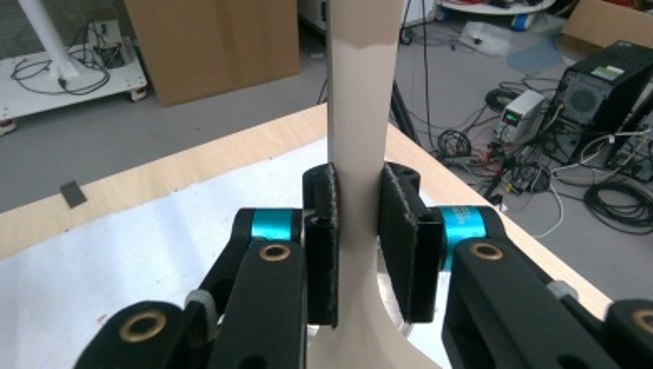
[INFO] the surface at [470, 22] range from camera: 8 ft.
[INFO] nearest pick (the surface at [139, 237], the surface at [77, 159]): The surface at [139, 237].
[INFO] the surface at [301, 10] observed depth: 7 ft.
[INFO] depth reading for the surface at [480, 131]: 5 ft.
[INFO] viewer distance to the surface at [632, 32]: 6 ft.
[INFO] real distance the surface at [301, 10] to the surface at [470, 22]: 4 ft.
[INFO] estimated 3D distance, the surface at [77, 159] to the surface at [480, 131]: 6 ft.
